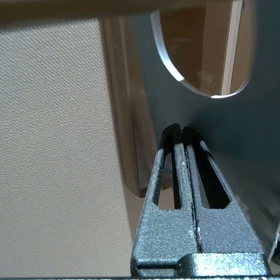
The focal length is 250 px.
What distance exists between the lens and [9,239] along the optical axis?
0.19 m

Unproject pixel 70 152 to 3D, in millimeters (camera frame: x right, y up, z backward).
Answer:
(-47, -9, -178)

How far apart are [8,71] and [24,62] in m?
0.01

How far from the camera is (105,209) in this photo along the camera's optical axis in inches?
8.61

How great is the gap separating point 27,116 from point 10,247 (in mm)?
110

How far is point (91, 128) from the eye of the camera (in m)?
0.17

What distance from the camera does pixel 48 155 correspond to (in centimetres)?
17.3

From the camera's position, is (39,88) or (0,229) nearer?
(39,88)

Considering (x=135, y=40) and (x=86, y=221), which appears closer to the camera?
(x=135, y=40)

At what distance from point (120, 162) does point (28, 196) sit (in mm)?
69

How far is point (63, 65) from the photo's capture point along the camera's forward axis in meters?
0.15

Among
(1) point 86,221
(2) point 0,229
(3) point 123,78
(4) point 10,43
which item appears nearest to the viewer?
(4) point 10,43

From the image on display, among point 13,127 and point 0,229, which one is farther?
point 0,229

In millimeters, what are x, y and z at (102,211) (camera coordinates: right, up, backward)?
(-32, -62, -219)

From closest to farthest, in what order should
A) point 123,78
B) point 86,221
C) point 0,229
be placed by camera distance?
point 123,78, point 0,229, point 86,221

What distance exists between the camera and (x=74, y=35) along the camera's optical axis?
0.472 ft

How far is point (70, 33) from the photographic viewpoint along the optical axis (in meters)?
0.14

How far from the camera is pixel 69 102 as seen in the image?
0.16 meters

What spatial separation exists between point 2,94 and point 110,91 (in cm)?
6.1

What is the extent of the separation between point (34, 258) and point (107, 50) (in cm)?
17.9

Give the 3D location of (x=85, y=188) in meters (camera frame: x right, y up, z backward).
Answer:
(-0.042, -0.037, -0.199)

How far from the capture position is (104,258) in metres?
0.25

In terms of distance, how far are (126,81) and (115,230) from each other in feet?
0.48
